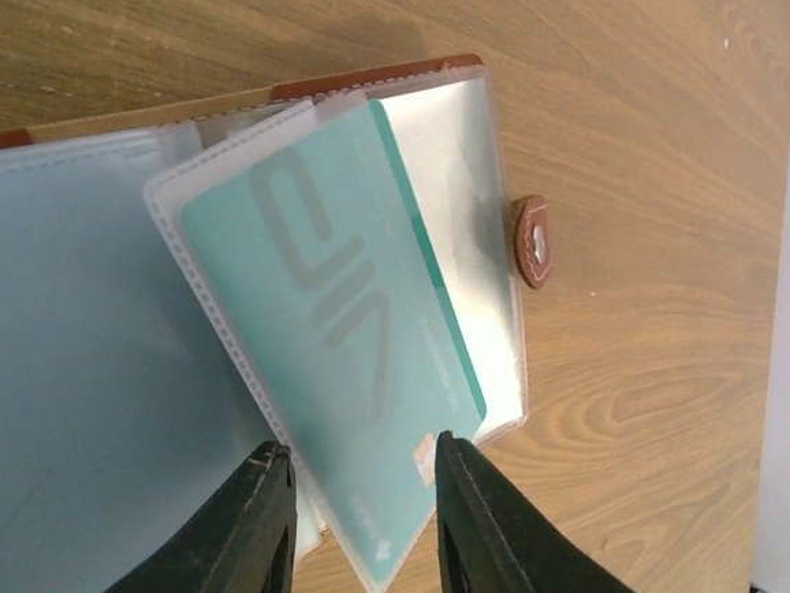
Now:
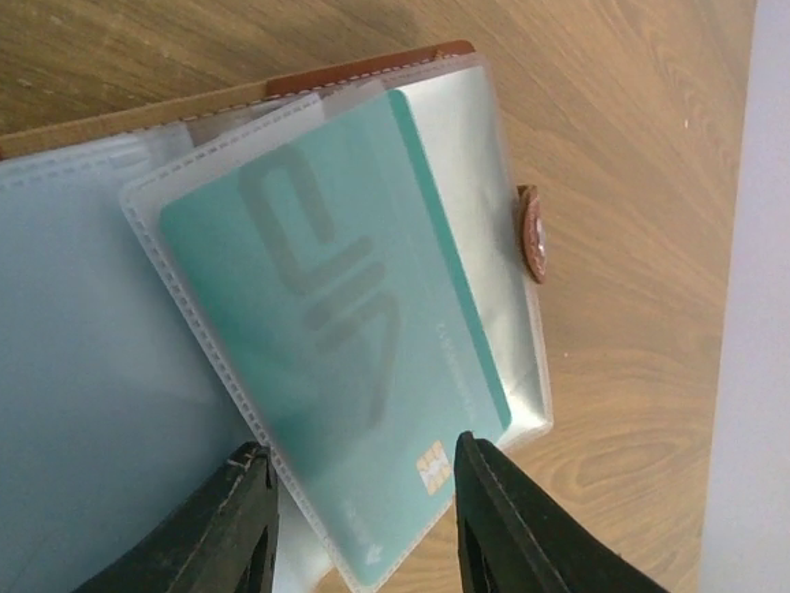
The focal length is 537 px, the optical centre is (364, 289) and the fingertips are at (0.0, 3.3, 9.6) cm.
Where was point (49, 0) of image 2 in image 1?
[60, 12]
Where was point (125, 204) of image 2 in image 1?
[149, 199]
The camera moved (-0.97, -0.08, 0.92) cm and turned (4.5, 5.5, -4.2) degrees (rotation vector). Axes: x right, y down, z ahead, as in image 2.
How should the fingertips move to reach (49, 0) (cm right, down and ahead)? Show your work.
Same point in image 1: (60, 12)
Lens distortion: small
Corrected for the turn = (60, 12) rotated by (-4.5, -5.5, 4.2) degrees = (22, 26)
Disparity in x = 22 − 49 = -27 px
Pixels from centre = 22 − 364 = -342 px
Depth = (focal length × move right − pixels from centre × move ahead) / disparity = (537 × (-0.97) − (-342) × 0.92) / (-27) = (-520.89 − (-314.64)) / (-27) = -206.25 / (-27) = 7.6 cm
Right of the camera = (x − centre x) × depth / focal length = (49 − 364) × 7.6 / 537 = -4.5 cm
Down from the camera = (y − centre y) × depth / focal length = (0 − 289) × 7.6 / 537 = -4.1 cm
Offset = (right, down, depth) − fingertips = (-4.5, -4.1, 7.6) − (0.0, 3.3, 9.6) = (-4.5, -7.4, -2.0) cm
Between the fingers? no
